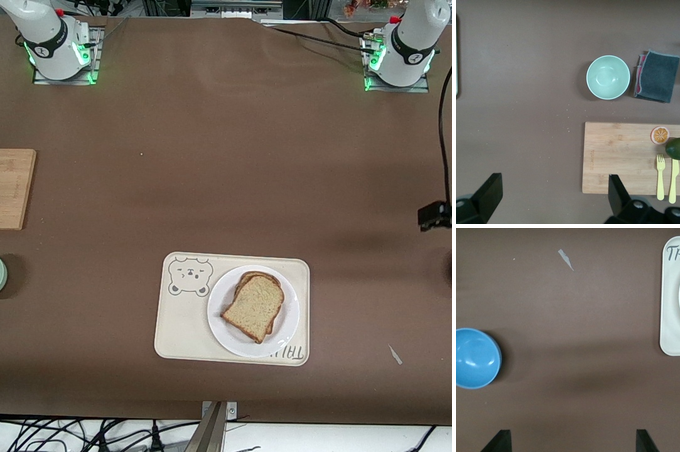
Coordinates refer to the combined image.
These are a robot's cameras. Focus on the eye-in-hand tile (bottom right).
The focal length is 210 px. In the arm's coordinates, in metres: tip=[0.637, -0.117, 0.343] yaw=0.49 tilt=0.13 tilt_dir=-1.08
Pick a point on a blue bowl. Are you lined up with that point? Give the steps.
Blue bowl: pixel (468, 357)
Spot straight below the gripper: (583, 348)
Error right in the picture ~ -0.270 m
Error up in the picture ~ -0.013 m
Picture right, in the arm's axes = (cos(yaw), sin(yaw)) = (cos(0.49), sin(0.49)) = (0.882, 0.471)
Picture up, in the arm's axes = (-sin(yaw), cos(yaw)) = (-0.471, 0.882)
Move = error right * picture right + error up * picture up = -0.270 * (0.882, 0.471) + (-0.013) * (-0.471, 0.882) = (-0.232, -0.139) m
New position = tip + move = (0.637, -0.117) + (-0.232, -0.139) = (0.405, -0.256) m
Distance to move = sqrt((-0.232)**2 + (-0.139)**2) = 0.270 m
Lined up (within 0.02 m)? 0.270 >= 0.02, so no
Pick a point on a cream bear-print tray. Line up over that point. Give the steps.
Cream bear-print tray: pixel (673, 329)
Spot straight below the gripper: (583, 348)
Error right in the picture ~ 0.215 m
Error up in the picture ~ 0.040 m
Picture right, in the arm's axes = (cos(yaw), sin(yaw)) = (cos(0.49), sin(0.49)) = (0.882, 0.471)
Picture up, in the arm's axes = (-sin(yaw), cos(yaw)) = (-0.471, 0.882)
Move = error right * picture right + error up * picture up = 0.215 * (0.882, 0.471) + 0.040 * (-0.471, 0.882) = (0.171, 0.137) m
New position = tip + move = (0.637, -0.117) + (0.171, 0.137) = (0.808, 0.020) m
Distance to move = sqrt(0.171**2 + 0.137**2) = 0.219 m
Lined up before the move (within 0.02 m)? 0.219 >= 0.02, so no
